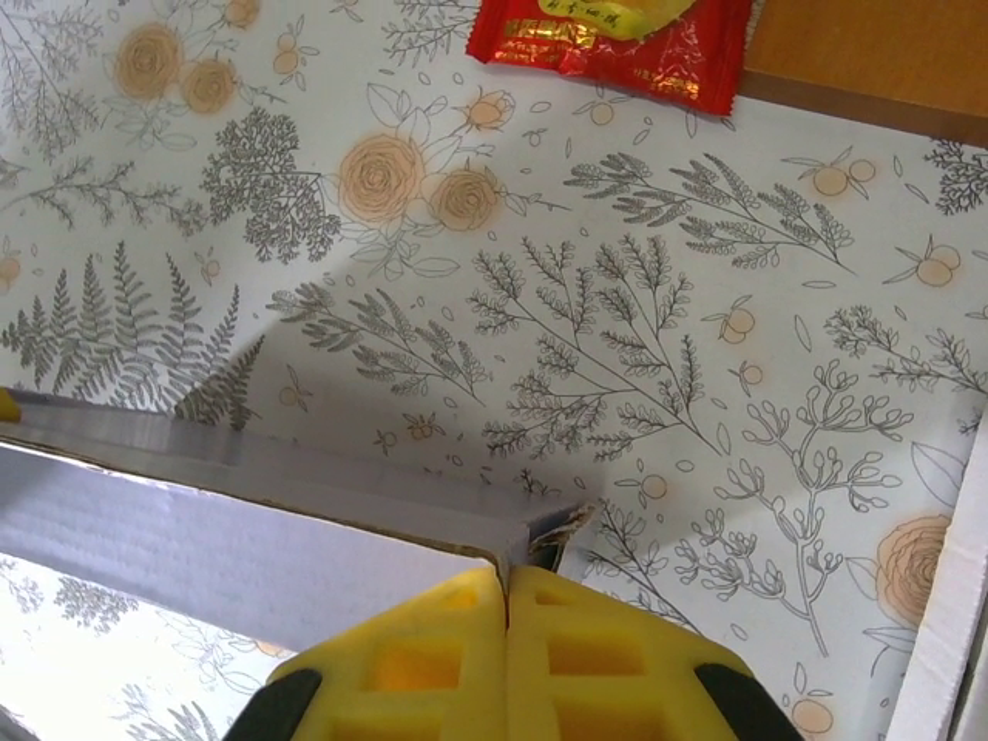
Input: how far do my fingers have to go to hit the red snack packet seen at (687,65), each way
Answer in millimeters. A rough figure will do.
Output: right: 70 mm, up: 80 mm, forward: 179 mm
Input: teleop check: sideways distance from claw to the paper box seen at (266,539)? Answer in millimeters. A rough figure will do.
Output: left: 38 mm
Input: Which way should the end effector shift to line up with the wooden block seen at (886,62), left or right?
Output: right
